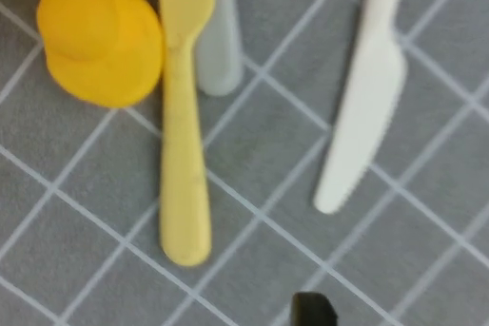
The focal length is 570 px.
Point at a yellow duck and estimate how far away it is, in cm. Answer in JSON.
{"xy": [103, 42], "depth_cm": 21.3}
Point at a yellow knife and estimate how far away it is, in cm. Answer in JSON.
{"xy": [183, 117], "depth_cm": 24.1}
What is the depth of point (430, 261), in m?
0.264
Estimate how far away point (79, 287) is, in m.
0.268
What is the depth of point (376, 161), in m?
0.255
